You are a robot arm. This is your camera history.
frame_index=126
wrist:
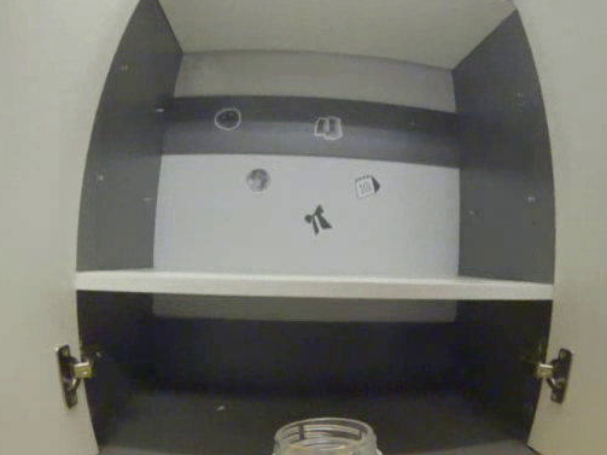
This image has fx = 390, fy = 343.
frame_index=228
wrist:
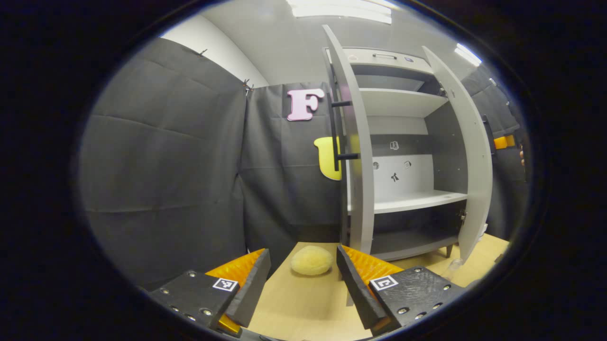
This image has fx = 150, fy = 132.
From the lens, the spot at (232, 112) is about 98.0 cm away.
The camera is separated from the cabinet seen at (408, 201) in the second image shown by 47.9 cm.
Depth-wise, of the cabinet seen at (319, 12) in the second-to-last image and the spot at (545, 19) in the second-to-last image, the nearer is the spot at (545, 19) in the second-to-last image.
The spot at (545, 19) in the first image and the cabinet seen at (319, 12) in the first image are 33.8 cm apart.
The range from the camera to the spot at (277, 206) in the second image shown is 98.5 cm.
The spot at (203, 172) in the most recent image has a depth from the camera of 74.9 cm.
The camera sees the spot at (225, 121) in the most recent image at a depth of 92.1 cm.
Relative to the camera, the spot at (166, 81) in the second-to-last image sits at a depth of 58.7 cm.
